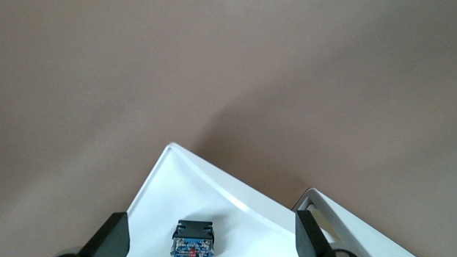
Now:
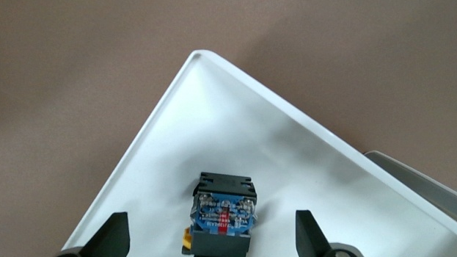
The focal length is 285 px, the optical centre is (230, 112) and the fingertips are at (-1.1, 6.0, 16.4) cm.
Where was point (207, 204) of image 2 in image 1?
[180, 245]
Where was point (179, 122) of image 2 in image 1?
[162, 189]
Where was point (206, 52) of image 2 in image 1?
[175, 145]
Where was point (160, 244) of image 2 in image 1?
out of view
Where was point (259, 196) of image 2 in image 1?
[216, 236]
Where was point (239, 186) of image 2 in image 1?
[202, 231]
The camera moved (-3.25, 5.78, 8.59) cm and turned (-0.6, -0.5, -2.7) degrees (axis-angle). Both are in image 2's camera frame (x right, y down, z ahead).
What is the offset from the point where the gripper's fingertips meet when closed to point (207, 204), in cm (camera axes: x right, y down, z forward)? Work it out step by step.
Same point in image 1: (180, 245)
Lens distortion: small
Without the rotation = (180, 245) rotated by (0.6, 0.5, 2.7) degrees = (177, 239)
Shift in y = 239 − 204 = 35 px
Pixels from centre = 239 − 112 = 127 px
Depth = (focal length × move down − pixels from centre × move ahead) / shift = (285 × 5.78 − 127 × 8.59) / 35 = (1647.3 − 1090.93) / 35 = 556.37 / 35 = 15.9 cm
Right of the camera = (x − centre x) × depth / focal length = (207 − 230) × 15.9 / 285 = -1.3 cm
Down from the camera = (y − centre y) × depth / focal length = (204 − 112) × 15.9 / 285 = 5.1 cm
From the fingertips = (right, down, depth) − fingertips = (-1.3, 5.1, 15.9) − (-1.1, 6.0, 16.4) = (-0.2, -0.9, -0.5) cm
Between the fingers? yes
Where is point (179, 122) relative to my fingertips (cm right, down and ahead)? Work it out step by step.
Same point in image 1: (162, 189)
Lens distortion: small
Without the rotation = (162, 189) rotated by (0.6, 0.5, 2.7) degrees = (161, 182)
Shift in y = 182 − 122 = 60 px
Pixels from centre = 182 − 112 = 70 px
Depth = (focal length × move down − pixels from centre × move ahead) / shift = (285 × 5.78 − 70 × 8.59) / 60 = (1647.3 − 601.3) / 60 = 1046 / 60 = 17.4 cm
Right of the camera = (x − centre x) × depth / focal length = (179 − 230) × 17.4 / 285 = -3.1 cm
Down from the camera = (y − centre y) × depth / focal length = (122 − 112) × 17.4 / 285 = 0.6 cm
From the fingertips = (right, down, depth) − fingertips = (-3.1, 0.6, 17.4) − (-1.1, 6.0, 16.4) = (-2.0, -5.4, 1.0) cm
Between the fingers? no
